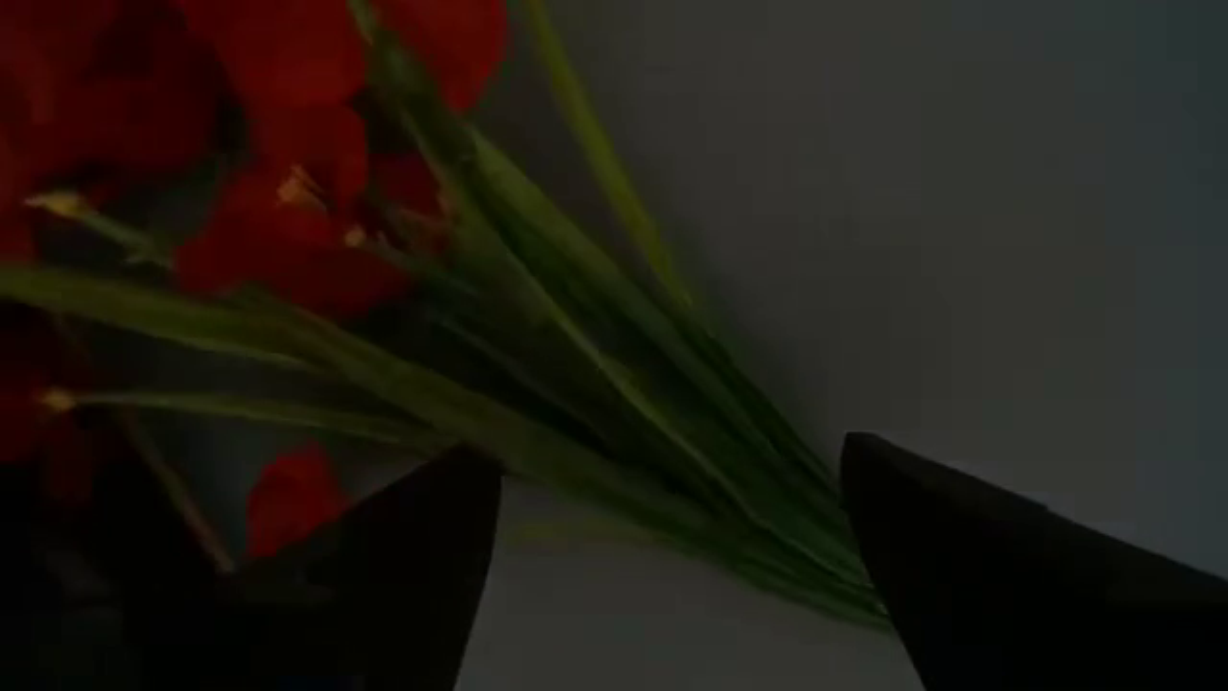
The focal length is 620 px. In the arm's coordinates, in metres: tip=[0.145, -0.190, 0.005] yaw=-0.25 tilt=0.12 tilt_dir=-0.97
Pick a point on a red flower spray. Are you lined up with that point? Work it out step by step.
Red flower spray: at (288, 212)
Where the gripper would land: (665, 427)
Error right in the image ≈ -0.058 m
Error up in the image ≈ 0.043 m
Image right, in the arm's axes = (cos(yaw), sin(yaw)) = (cos(-0.25), sin(-0.25)) = (0.969, -0.247)
Image up, in the arm's axes = (-sin(yaw), cos(yaw)) = (0.247, 0.969)
Move = error right × image right + error up × image up = -0.058 × (0.969, -0.247) + 0.043 × (0.247, 0.969) = (-0.046, 0.056) m
Target = tip + move = (0.145, -0.190) + (-0.046, 0.056) = (0.099, -0.134) m
Distance to move = √((-0.046)² + 0.056²) = 0.072 m
Lined up (within 0.02 m)? 0.072 ≥ 0.02, so no
